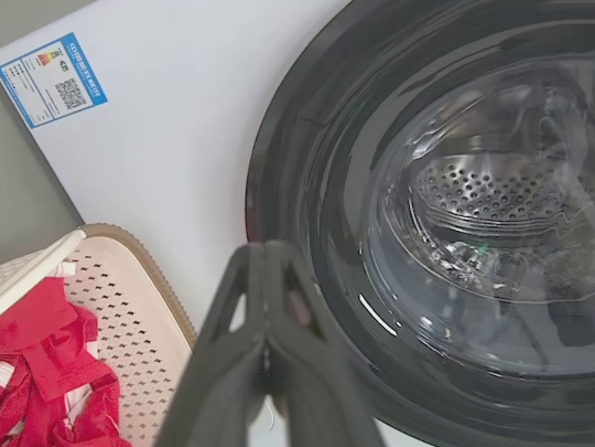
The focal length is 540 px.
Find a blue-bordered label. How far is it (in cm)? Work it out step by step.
Pixel: (51, 82)
Opposite edges: (35, 50), (65, 115)
Span in the image = √((65 − 35)² + (115 − 50)²) = 72 px
Real span ≈ 6.3 cm
Distance from the camera = focal length × real span ÷ span in the image = 540 × 6.3 ÷ 72 = 47.2 cm
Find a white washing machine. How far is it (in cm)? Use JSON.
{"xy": [570, 76], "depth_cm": 38.7}
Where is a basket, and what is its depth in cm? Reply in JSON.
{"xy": [115, 286], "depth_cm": 52.0}
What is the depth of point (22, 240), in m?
0.536
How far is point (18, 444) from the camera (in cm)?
46.2
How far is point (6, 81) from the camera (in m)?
0.518
